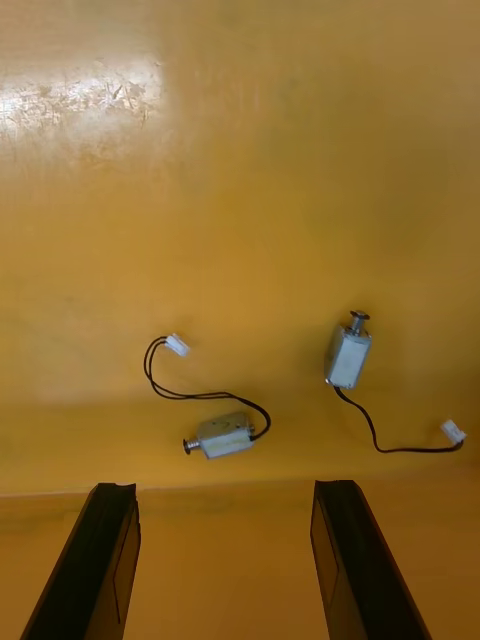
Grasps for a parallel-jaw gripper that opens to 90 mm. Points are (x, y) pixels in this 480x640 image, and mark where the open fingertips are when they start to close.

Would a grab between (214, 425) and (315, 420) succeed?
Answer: No

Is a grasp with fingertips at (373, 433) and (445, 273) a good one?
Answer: No

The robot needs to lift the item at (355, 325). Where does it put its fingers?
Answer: [[301, 335], [390, 352]]

